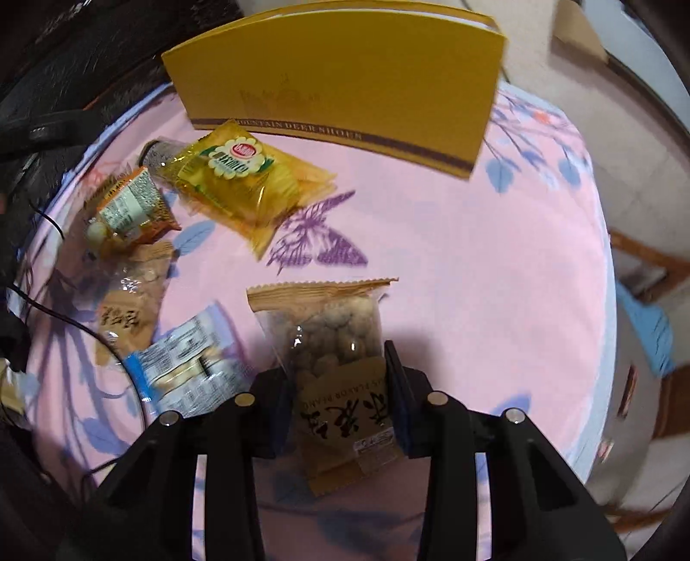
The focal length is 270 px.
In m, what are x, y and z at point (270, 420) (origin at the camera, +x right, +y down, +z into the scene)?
(-0.022, 0.043, 0.072)

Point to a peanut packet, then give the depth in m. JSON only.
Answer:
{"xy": [337, 345], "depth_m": 0.103}

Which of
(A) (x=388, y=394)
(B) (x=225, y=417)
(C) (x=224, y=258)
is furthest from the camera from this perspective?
(C) (x=224, y=258)

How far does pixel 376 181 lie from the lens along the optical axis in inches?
7.24

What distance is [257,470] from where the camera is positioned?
0.354ft

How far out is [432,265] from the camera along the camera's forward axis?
5.93 inches

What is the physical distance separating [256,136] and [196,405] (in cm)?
24.2

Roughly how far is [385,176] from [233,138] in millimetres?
114

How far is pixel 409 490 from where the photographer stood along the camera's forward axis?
97mm

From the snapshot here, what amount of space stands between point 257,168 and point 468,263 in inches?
5.59

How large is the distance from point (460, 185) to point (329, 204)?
0.329ft

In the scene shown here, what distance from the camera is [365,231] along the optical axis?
0.542ft

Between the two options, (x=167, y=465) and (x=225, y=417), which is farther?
(x=225, y=417)

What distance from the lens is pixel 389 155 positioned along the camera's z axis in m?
0.195

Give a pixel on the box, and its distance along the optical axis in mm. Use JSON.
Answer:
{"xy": [337, 73], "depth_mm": 142}

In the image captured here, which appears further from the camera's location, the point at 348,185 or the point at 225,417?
the point at 348,185

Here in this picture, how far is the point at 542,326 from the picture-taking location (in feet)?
0.413

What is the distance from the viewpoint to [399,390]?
84 millimetres

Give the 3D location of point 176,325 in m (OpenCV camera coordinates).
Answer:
(-0.108, 0.028, 0.147)
